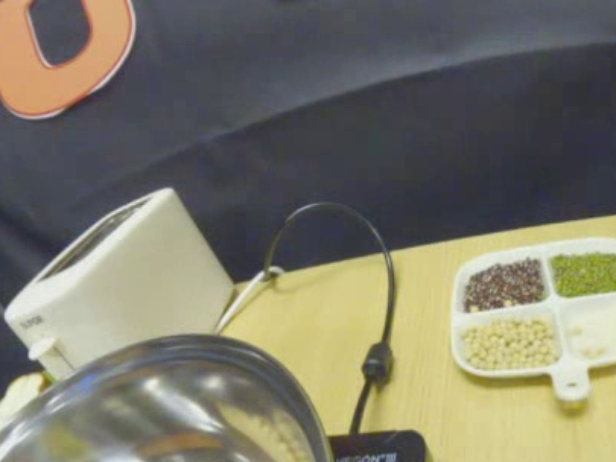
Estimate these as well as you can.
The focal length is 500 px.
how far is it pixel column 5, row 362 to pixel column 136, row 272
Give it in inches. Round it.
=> 21
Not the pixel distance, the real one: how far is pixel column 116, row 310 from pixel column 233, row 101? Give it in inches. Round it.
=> 14
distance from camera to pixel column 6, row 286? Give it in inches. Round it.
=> 28
